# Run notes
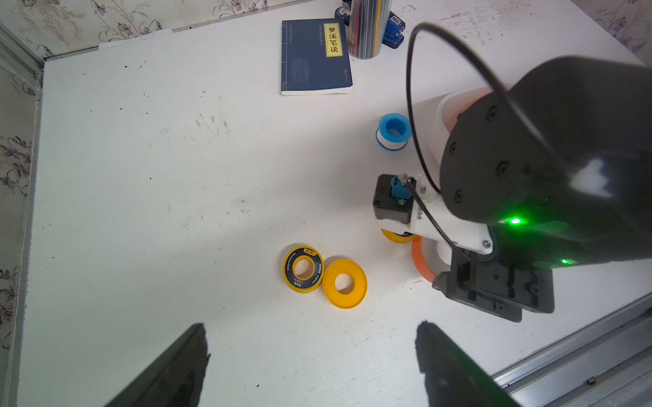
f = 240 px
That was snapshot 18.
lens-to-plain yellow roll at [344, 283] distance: 32.4cm
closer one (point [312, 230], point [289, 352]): Point [289, 352]
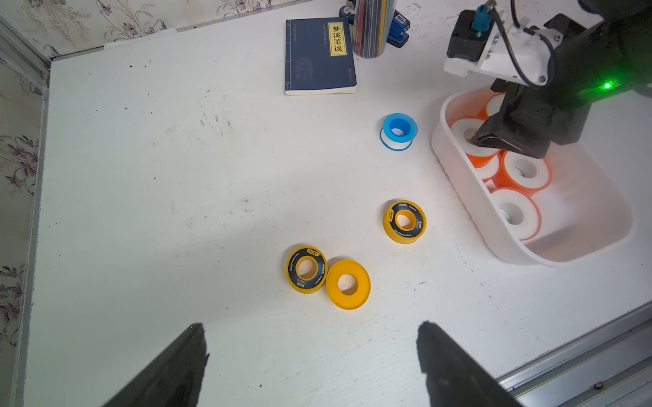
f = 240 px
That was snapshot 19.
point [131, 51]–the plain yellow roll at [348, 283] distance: 58.4cm
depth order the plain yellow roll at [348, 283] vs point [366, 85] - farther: Point [366, 85]
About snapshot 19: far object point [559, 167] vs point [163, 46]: Point [163, 46]
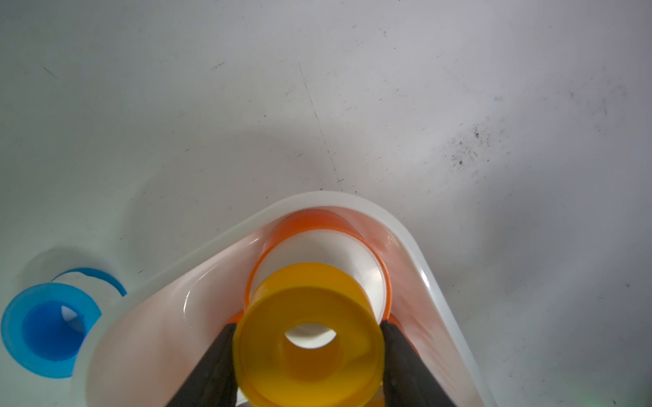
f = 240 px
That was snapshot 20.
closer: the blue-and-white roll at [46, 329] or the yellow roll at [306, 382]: The yellow roll
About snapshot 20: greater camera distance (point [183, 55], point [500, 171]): Point [500, 171]
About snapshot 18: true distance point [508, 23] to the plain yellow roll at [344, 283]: 62.5cm
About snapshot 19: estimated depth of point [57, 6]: 42.5cm
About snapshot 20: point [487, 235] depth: 18.5cm
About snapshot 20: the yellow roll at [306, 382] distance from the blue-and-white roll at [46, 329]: 16.8cm
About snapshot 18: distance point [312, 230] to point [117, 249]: 27.0cm
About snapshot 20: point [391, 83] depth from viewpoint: 16.3cm
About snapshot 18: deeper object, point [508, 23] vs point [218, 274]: Point [508, 23]
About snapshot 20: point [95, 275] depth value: 15.4cm
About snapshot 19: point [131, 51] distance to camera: 46.8cm
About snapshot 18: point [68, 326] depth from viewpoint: 29.7cm
